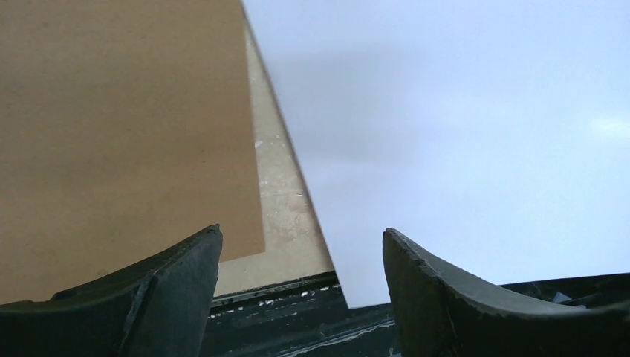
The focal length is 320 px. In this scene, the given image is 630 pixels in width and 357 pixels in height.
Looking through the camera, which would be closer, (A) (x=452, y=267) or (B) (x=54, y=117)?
(A) (x=452, y=267)

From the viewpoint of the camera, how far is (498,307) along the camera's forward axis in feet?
0.203

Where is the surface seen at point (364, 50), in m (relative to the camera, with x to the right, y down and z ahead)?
(0.034, -0.101, 0.247)

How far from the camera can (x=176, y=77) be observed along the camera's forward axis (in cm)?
19.9

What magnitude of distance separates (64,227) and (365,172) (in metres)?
0.219

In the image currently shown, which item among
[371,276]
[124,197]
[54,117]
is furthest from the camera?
[371,276]

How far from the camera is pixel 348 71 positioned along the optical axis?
24.7 centimetres

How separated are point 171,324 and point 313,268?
20.0cm

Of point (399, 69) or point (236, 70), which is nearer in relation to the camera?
point (236, 70)

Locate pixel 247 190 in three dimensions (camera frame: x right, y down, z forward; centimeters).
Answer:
(-5.4, 0.6, 23.8)

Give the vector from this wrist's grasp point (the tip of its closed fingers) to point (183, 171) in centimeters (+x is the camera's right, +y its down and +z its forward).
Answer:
(-8.5, -3.1, 6.8)

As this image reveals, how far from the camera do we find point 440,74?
0.912ft

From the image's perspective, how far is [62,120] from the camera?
182 millimetres

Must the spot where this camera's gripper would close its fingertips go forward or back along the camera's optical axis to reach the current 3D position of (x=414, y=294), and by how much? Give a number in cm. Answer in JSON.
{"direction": "back", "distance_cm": 4.6}

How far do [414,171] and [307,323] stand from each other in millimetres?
177

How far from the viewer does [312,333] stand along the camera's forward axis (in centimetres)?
31.1

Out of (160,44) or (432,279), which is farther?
(160,44)

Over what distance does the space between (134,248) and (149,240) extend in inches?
0.43

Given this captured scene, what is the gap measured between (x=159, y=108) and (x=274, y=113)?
76mm

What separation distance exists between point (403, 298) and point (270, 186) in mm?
156

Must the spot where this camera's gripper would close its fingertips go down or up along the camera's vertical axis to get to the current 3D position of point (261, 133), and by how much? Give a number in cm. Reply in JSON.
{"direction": "up", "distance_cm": 5.9}

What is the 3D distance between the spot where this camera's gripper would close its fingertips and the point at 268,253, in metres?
0.126

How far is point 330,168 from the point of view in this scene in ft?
0.867

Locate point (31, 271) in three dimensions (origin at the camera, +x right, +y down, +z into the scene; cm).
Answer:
(-18.0, 5.6, 19.7)

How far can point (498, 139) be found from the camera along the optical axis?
32.0 cm

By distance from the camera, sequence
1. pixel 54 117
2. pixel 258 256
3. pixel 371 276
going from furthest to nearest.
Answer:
pixel 371 276
pixel 258 256
pixel 54 117

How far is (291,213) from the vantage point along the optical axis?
262mm
